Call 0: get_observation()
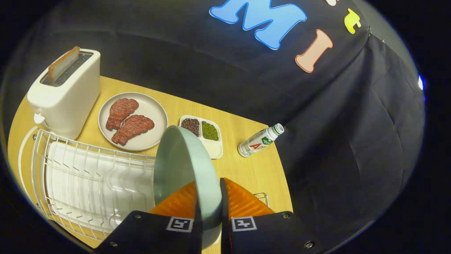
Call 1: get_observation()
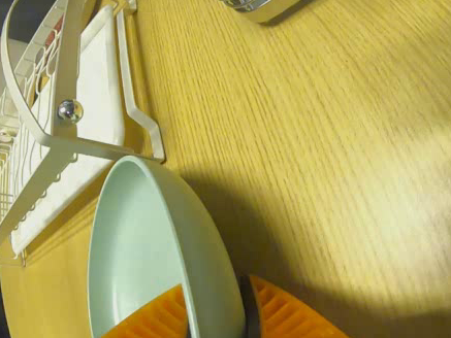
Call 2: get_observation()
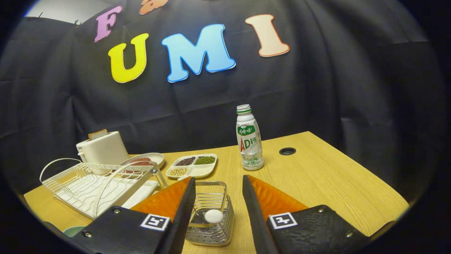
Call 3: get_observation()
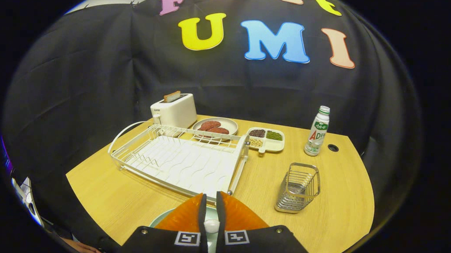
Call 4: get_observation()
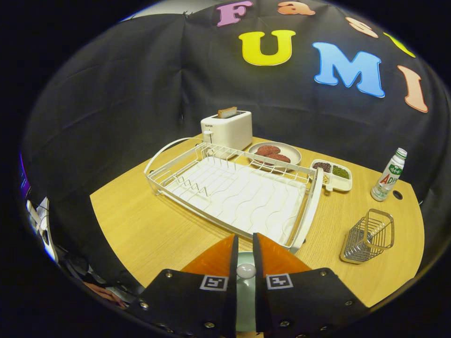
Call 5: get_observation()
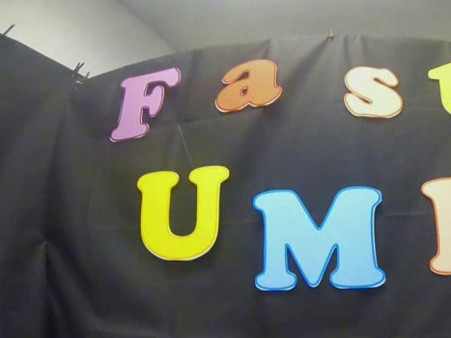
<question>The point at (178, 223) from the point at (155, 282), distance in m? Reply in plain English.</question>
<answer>0.211 meters</answer>
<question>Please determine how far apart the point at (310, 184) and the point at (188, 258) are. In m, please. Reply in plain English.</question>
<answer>Straight line: 0.408 meters.</answer>
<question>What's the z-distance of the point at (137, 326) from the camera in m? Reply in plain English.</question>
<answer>About 0.856 meters.</answer>
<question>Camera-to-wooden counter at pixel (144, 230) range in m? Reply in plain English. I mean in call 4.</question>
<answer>It's roughly 0.309 meters from the lens.</answer>
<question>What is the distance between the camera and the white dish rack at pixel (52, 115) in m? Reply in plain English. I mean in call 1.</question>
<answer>0.175 meters from the camera.</answer>
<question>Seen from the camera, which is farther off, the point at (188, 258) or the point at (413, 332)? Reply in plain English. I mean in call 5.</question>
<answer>The point at (188, 258) is deeper.</answer>
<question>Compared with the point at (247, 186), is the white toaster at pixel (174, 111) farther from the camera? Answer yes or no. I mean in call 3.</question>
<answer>yes</answer>
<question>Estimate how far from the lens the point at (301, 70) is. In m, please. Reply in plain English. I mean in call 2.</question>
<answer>Estimated at 0.644 meters.</answer>
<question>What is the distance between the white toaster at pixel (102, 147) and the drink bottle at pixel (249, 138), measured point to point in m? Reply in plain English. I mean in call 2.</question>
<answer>That's roughly 0.551 meters.</answer>
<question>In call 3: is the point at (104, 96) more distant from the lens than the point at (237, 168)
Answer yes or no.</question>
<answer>yes</answer>
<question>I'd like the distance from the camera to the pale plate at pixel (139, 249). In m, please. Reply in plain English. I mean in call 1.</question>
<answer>About 0.216 meters.</answer>
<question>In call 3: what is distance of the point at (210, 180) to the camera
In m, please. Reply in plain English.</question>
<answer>0.360 meters from the camera.</answer>
